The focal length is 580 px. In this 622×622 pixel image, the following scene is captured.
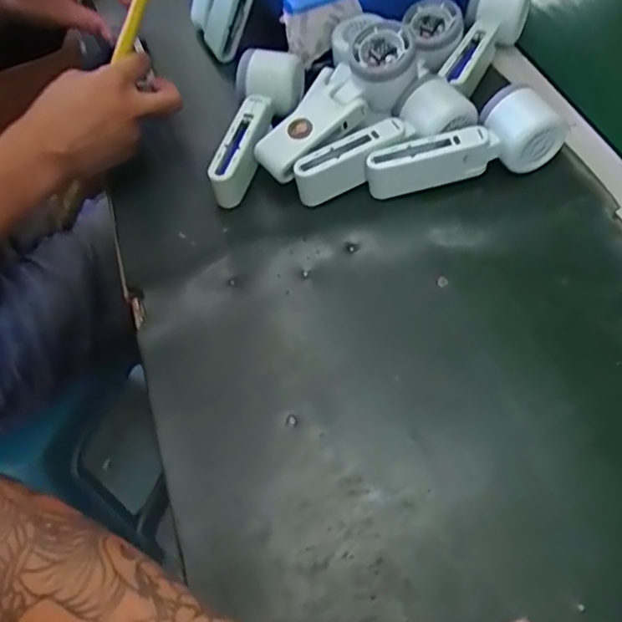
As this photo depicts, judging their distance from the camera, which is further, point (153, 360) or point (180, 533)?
point (153, 360)

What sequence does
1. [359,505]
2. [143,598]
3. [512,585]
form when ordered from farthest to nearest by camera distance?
[359,505] → [512,585] → [143,598]

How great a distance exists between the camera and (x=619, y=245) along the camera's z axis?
46.5 cm

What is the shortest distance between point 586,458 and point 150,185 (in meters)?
0.447

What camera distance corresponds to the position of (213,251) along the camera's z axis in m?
0.495

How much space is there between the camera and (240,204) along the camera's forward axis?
52.5 centimetres

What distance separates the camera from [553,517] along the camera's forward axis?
1.180ft

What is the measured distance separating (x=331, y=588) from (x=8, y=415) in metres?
0.494

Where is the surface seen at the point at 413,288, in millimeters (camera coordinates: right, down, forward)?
(81, -18, 460)

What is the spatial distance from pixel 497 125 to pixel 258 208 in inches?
8.51

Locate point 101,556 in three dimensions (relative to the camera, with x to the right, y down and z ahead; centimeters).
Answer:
(-10.6, 12.5, 29.5)

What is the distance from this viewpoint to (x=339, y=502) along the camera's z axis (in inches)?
14.82

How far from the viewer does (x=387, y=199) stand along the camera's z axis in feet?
1.667

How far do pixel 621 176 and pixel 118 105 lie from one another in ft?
1.483

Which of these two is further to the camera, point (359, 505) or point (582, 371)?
point (582, 371)

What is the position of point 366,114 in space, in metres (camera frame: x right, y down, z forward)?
(0.050, -0.176, 0.518)

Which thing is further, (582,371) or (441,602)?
(582,371)

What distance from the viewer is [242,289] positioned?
476 millimetres

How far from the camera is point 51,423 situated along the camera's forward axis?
0.724 m

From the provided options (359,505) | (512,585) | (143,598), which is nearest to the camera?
(143,598)

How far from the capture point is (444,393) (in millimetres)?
411

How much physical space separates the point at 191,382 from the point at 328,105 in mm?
275

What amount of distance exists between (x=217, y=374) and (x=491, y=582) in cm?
22.5
